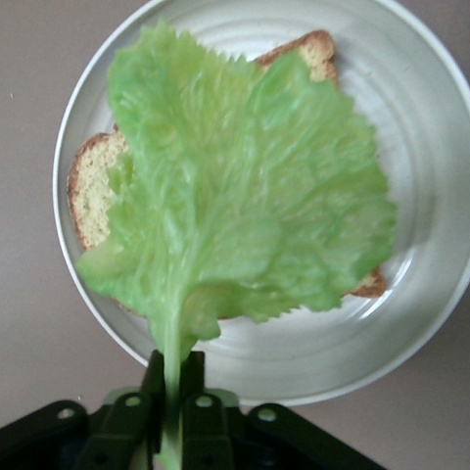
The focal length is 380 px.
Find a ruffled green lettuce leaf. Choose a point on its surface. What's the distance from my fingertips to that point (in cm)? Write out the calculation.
Where the fingertips would meet: at (180, 374), depth ≈ 16.4 cm
Ruffled green lettuce leaf: at (236, 196), depth ≈ 11.9 cm
Ahead = object depth - fingertip depth = 11.9 - 16.4 = -4.5 cm
Right of the fingertips ≈ 2.1 cm
Down from the fingertips ≈ -7.2 cm
Straight-line distance = √(ahead² + right² + down²) = √((-4.5)² + 2.1² + (-7.2)²) = 8.7 cm
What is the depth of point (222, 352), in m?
0.208
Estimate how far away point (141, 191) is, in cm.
12.3
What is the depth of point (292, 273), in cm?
12.4
